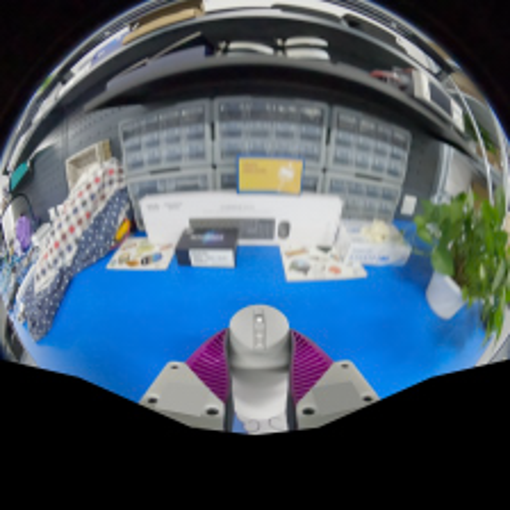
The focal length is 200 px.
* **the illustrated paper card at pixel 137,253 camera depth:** 49.7 centimeters
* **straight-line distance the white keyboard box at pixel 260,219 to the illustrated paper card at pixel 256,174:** 11.5 centimeters
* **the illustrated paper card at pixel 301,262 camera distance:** 47.2 centimeters
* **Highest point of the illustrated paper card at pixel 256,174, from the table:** 21.9 centimeters
